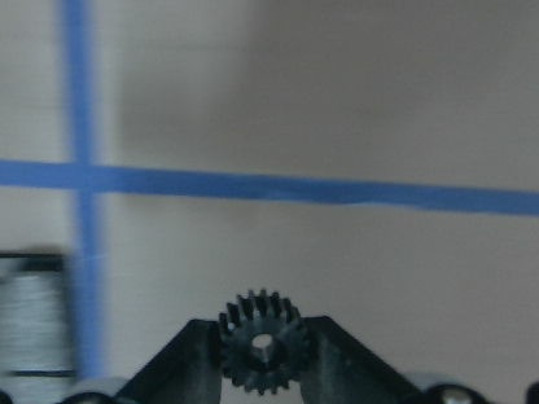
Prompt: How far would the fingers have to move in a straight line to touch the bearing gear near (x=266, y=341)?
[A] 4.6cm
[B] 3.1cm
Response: B

